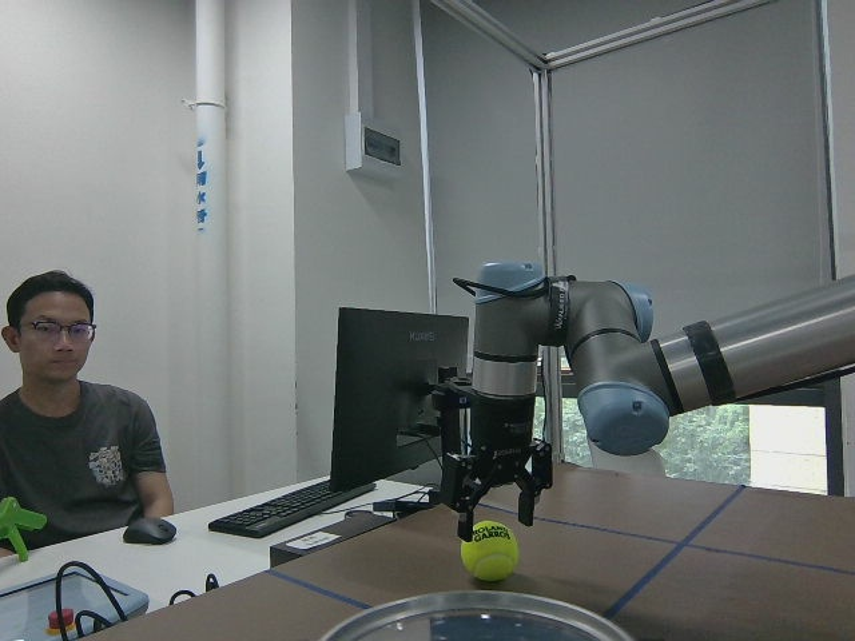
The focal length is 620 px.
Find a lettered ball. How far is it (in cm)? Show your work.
Position in the image: (490, 554)
Edges: (489, 521), (489, 581)
Apparent size = 581 - 521 = 60 px
True size: about 6.7 cm
Depth = focal length * true size / apparent size = 620 * 6.7 / 60 = 69.2 cm
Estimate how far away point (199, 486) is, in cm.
258.2
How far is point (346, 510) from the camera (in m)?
1.430
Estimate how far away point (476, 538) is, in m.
0.729
